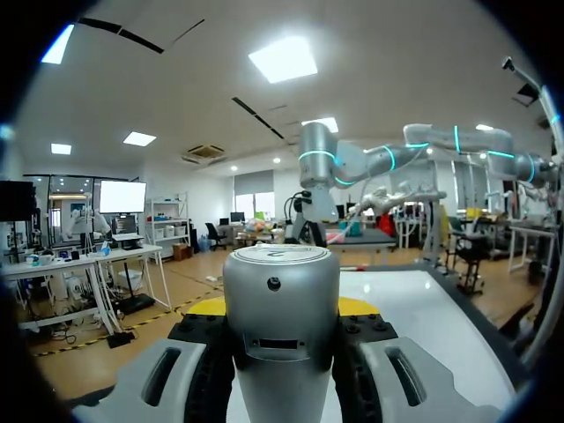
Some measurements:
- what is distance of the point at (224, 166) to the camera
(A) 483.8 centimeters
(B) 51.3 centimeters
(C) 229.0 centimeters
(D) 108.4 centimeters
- A
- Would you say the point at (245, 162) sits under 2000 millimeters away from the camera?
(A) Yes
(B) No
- B
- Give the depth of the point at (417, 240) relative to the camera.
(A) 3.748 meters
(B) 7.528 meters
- A
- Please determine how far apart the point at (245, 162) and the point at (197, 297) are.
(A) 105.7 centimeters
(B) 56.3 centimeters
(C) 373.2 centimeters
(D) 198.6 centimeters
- C
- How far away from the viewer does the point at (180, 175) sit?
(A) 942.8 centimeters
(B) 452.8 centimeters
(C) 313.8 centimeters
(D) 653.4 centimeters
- B
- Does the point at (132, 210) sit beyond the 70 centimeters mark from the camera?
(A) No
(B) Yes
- B
